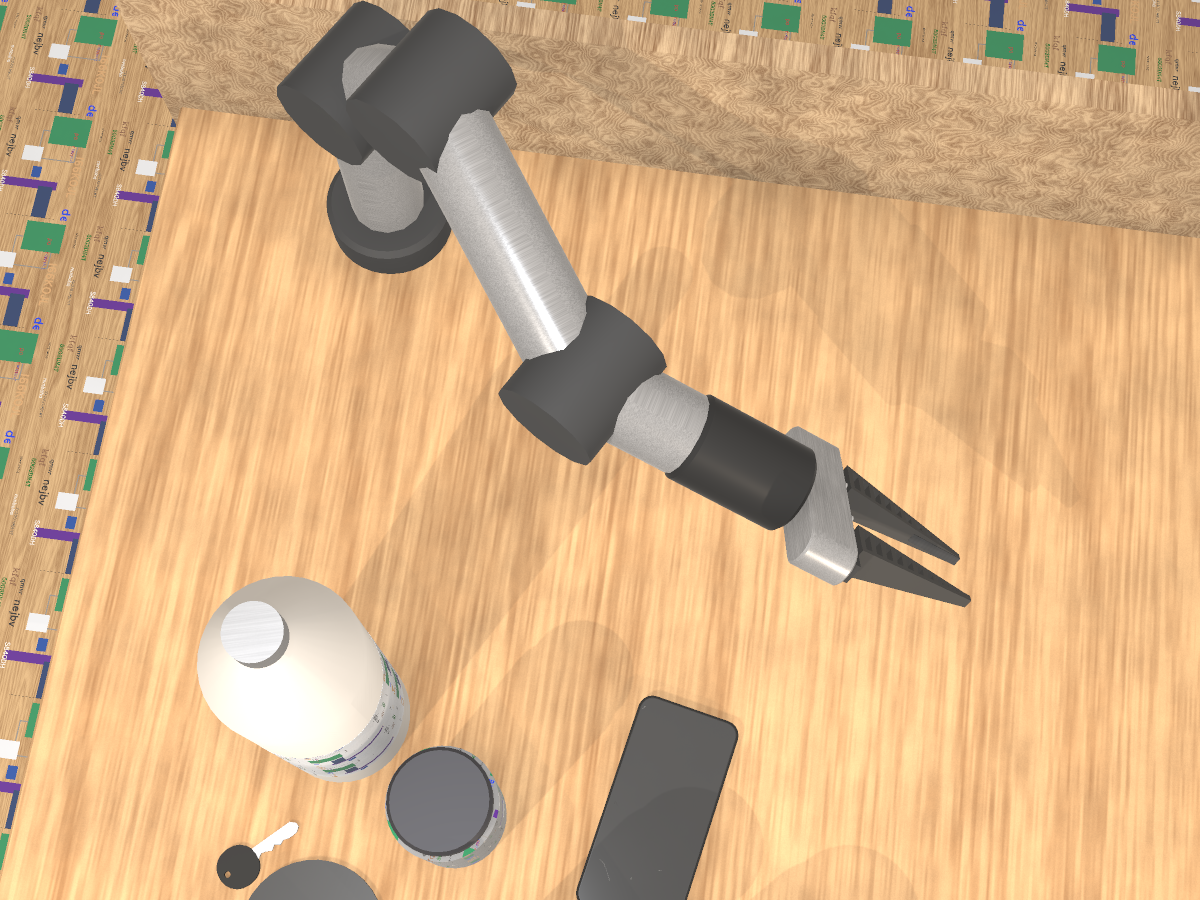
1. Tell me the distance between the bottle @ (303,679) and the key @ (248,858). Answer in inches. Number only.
11.3
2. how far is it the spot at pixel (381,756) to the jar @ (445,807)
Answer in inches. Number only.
4.3
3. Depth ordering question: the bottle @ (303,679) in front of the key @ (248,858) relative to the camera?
yes
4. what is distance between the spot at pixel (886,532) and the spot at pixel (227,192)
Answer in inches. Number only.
21.1
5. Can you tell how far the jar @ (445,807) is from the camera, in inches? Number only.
36.1
